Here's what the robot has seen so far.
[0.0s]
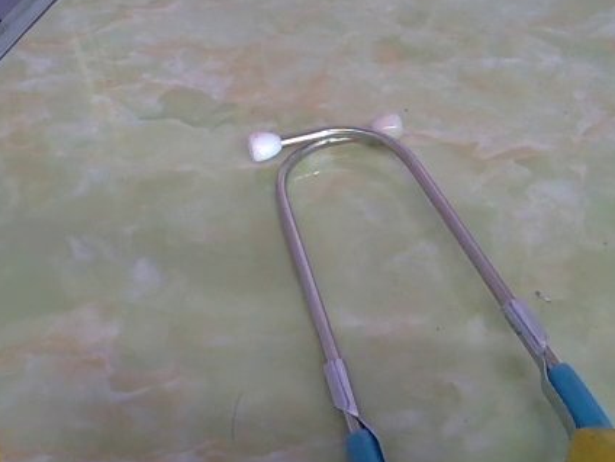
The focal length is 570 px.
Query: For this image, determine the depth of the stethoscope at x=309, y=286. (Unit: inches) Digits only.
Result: 7.8
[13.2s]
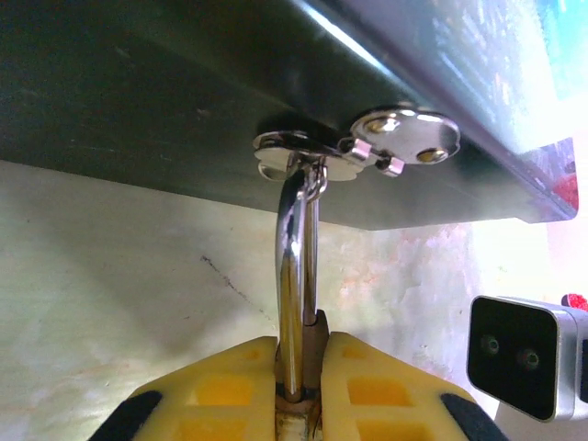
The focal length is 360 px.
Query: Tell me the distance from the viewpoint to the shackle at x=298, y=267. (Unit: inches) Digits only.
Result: 2.6
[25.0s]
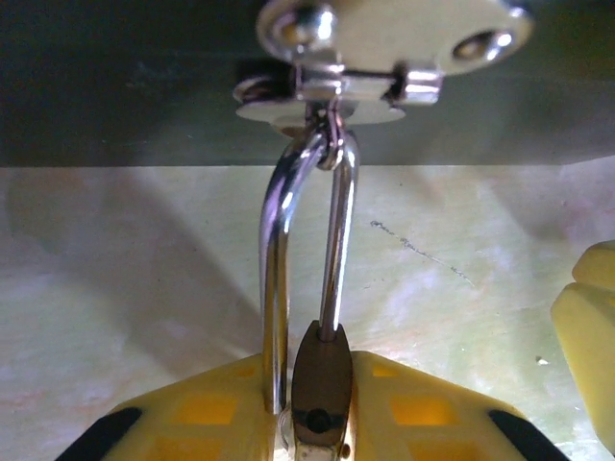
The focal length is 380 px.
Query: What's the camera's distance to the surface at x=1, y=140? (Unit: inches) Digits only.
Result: 2.8
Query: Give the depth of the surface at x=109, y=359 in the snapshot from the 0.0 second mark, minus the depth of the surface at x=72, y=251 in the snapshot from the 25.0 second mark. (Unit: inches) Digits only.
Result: 3.5
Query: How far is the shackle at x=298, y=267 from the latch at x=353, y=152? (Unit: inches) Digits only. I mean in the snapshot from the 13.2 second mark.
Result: 0.9
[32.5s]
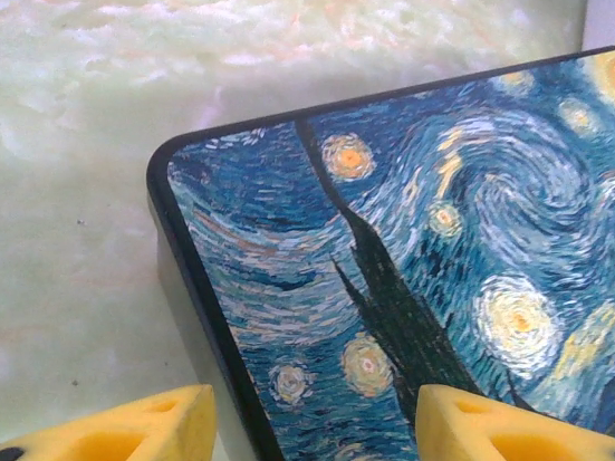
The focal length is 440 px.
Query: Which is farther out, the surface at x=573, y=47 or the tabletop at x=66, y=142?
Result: surface at x=573, y=47
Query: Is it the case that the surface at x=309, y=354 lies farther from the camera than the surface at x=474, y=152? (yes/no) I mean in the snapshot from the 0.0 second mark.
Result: no
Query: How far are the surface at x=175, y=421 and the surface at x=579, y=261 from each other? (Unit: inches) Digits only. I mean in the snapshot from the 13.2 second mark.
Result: 26.3
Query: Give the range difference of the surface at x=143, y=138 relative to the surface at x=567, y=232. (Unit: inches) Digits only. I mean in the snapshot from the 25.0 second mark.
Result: -2.4
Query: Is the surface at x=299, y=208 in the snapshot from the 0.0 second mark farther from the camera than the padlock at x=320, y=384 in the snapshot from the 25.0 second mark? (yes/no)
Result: yes
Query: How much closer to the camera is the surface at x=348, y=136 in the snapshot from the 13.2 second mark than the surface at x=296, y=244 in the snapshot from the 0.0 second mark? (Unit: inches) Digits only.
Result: 5.8
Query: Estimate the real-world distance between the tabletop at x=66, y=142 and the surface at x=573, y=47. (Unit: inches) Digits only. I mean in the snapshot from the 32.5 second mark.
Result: 15.0
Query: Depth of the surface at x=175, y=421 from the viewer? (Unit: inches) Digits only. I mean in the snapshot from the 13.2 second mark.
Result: 2.3
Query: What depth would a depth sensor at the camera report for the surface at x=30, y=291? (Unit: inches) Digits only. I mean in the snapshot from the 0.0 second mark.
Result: 7.9
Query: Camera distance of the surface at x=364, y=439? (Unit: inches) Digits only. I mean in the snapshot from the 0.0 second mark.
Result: 6.3
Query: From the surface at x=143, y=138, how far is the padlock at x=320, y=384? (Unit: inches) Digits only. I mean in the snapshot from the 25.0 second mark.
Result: 2.4
